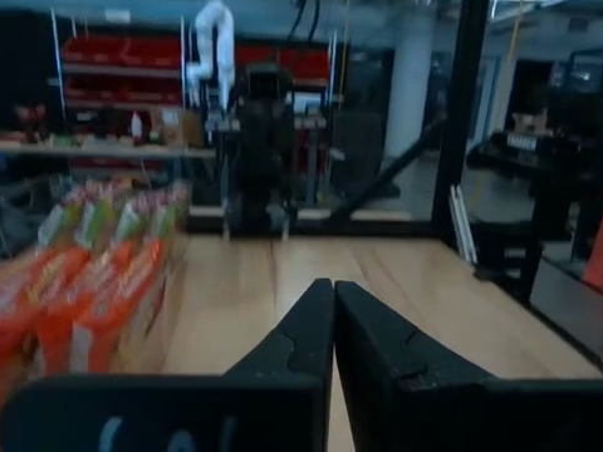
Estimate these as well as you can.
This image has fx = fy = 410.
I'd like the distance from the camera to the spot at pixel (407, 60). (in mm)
4199mm.

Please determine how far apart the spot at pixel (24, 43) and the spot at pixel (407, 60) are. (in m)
Somewhere around 3.535m.

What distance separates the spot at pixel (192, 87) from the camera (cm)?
Somewhere near 280.0cm.

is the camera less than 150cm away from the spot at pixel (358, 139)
No.

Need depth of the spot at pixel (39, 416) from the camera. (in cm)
About 3.4cm from the camera.

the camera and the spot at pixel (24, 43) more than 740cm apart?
No.

